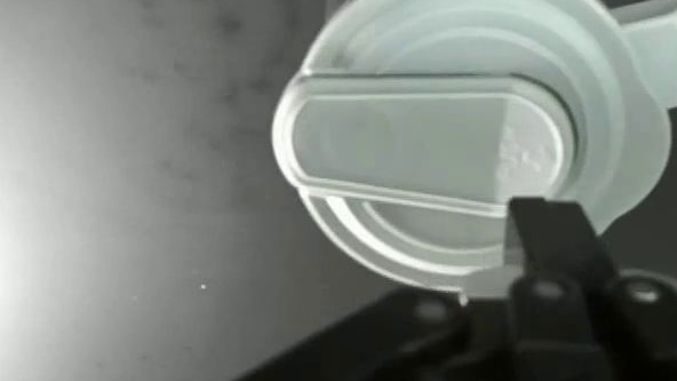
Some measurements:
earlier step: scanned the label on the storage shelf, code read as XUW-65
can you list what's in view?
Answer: a round plastic lid-like item, a dark gripper, a grey surface
Please tell me whether the spot at pixel x=614, y=241 or the spot at pixel x=587, y=351 is farther from the camera.
Answer: Looks like the spot at pixel x=614, y=241.
Depth reading at the lid at x=405, y=147?
Answer: Approximately 194 mm.
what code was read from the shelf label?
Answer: XUW-65
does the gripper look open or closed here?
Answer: hard to tell, maybe closed
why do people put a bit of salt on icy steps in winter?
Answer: salt lowers the freezing point of water, so the ice melts and the steps get less slippery.
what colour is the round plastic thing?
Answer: pale whitish green
